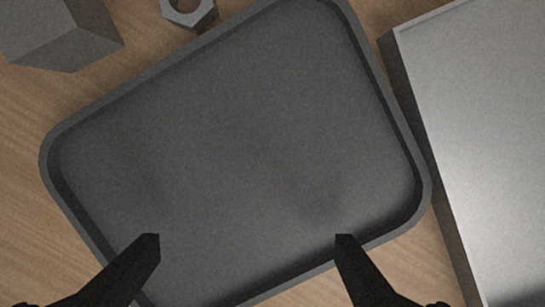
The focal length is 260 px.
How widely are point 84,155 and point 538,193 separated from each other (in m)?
0.265

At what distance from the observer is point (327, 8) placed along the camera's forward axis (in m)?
0.136

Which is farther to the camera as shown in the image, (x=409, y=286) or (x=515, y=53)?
(x=409, y=286)

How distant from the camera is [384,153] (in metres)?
0.148

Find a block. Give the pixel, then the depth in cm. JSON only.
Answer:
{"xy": [57, 33], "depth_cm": 11.0}

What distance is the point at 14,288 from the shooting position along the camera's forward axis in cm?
17.2

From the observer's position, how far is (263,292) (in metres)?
0.156

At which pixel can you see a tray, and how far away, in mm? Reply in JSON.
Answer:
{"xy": [243, 157], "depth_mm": 151}

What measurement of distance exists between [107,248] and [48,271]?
0.051m

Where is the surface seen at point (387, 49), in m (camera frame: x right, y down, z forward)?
(0.058, -0.053, 0.133)

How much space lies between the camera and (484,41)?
137mm

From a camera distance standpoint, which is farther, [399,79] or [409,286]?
[409,286]

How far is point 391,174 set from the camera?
15.1 centimetres

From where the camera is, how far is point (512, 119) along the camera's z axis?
144 millimetres

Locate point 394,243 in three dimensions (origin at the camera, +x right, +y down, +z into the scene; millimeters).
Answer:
(76, 56, 161)

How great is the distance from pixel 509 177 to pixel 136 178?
8.55 inches

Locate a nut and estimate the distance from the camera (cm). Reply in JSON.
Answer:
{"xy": [192, 20], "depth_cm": 12.8}

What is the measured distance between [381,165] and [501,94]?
74mm

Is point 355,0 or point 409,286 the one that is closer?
point 355,0

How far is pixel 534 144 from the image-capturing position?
0.479ft
